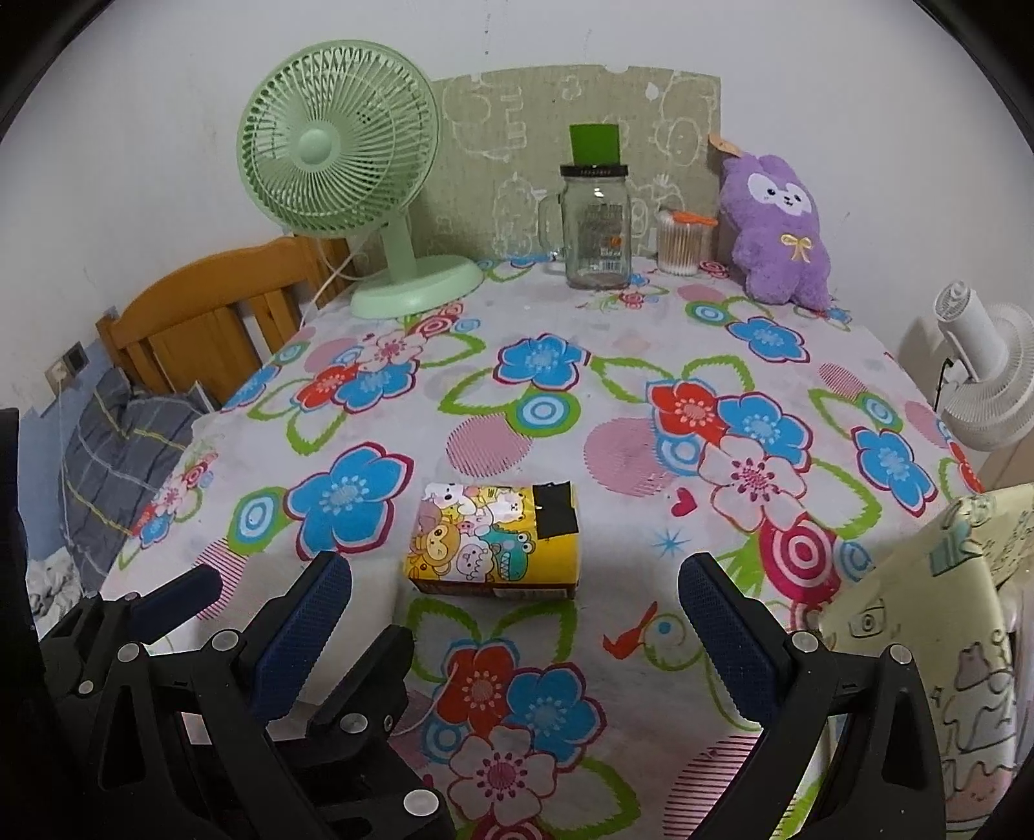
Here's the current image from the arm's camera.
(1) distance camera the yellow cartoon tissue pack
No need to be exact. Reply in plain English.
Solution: That's 16 centimeters.
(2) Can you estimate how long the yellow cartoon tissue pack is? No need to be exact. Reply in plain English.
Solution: Somewhere around 7 centimeters.
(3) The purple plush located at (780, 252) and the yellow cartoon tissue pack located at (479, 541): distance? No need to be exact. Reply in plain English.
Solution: It's about 43 centimeters.
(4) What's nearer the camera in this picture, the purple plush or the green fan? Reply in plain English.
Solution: The green fan is closer to the camera.
